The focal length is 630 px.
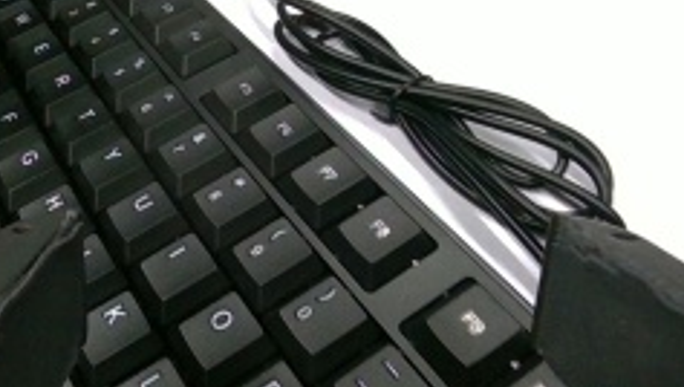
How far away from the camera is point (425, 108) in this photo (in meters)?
0.183

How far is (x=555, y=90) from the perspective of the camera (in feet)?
0.653

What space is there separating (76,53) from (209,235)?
87 millimetres

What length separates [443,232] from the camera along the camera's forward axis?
14.4 centimetres

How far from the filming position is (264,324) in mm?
133

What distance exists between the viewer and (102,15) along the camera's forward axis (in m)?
0.193

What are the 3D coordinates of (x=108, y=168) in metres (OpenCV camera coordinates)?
(-0.060, -0.006, 0.154)

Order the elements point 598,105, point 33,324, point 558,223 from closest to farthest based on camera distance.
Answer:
point 33,324 → point 558,223 → point 598,105

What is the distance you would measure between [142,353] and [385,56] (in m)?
0.116

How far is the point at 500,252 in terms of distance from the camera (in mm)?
162

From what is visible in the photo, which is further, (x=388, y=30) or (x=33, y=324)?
(x=388, y=30)

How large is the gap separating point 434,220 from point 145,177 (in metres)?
0.071

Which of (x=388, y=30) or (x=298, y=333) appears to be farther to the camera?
(x=388, y=30)

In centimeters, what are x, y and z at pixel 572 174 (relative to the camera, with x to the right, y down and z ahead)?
(5.9, -0.5, 17.5)

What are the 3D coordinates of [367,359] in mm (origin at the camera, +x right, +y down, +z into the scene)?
(5, 32, 123)

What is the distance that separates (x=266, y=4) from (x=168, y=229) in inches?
4.57

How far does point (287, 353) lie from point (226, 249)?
0.029 metres

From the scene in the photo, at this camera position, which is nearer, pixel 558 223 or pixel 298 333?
pixel 558 223

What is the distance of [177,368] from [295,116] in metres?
0.069

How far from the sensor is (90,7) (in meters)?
0.196

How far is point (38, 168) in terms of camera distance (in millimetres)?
155

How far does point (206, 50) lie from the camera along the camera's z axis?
0.592ft

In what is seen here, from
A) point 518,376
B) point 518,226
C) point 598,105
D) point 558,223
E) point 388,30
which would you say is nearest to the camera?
point 558,223
